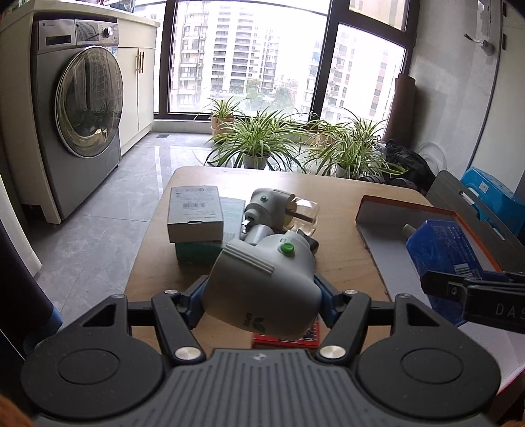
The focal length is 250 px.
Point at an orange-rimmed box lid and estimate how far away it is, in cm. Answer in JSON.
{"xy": [387, 204], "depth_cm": 35.4}
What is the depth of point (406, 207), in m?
0.36
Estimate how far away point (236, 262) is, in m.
0.11
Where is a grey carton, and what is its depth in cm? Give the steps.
Location: (194, 213)
Edges: (167, 215), (222, 213)
Size in the image = √((222 − 167)² + (215 − 213)²) = 55 px
True size ≈ 5.7 cm
Distance = focal length × true size ÷ size in the image = 250 × 5.7 ÷ 55 = 25.9 cm
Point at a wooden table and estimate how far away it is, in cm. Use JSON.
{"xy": [334, 196], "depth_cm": 43.1}
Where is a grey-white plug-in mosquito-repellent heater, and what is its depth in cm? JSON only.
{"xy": [262, 282], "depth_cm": 10.9}
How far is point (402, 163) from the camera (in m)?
1.26
